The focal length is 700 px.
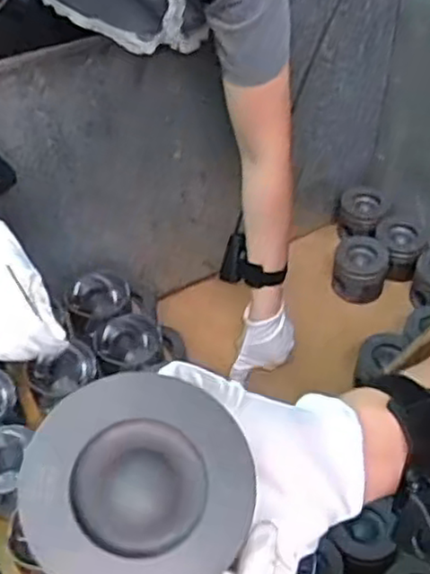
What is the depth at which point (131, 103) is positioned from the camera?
921mm

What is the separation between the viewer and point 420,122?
115.0 cm

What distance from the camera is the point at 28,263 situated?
711 mm

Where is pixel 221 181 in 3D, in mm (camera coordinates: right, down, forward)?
(11, -161, 1108)

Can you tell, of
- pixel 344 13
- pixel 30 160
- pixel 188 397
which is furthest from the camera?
pixel 344 13

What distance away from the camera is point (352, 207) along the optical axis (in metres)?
1.25

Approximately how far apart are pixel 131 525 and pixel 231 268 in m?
0.75

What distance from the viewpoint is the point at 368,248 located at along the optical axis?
3.765ft

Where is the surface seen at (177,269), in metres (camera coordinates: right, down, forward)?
(-0.061, -0.025, 1.167)

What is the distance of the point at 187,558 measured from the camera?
25.4cm

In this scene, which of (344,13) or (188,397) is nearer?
(188,397)

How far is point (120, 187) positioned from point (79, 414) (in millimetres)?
775

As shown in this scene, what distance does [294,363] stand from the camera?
1117mm

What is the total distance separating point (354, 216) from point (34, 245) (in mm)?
570

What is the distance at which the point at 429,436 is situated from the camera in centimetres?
37.3

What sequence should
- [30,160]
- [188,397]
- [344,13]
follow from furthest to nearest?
[344,13] → [30,160] → [188,397]

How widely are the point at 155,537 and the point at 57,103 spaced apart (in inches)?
27.87

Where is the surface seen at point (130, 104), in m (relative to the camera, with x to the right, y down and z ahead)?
(-0.107, -0.231, 0.921)

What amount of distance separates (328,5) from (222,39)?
28.4cm

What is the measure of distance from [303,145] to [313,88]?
105mm

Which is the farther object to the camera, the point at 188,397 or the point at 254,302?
the point at 254,302

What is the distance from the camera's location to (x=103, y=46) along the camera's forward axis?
0.85m

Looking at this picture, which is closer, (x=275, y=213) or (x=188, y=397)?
(x=188, y=397)
